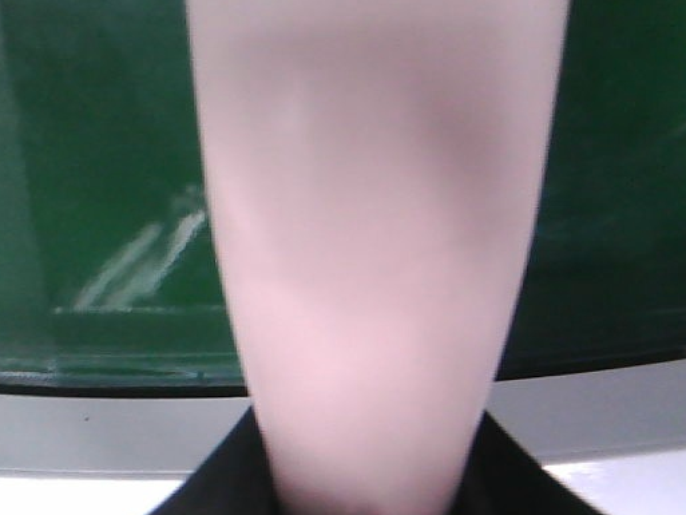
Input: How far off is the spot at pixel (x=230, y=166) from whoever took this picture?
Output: 7.4 cm
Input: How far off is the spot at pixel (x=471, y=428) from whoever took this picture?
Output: 9.2 cm
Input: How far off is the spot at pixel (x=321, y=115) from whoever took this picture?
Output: 6.8 cm
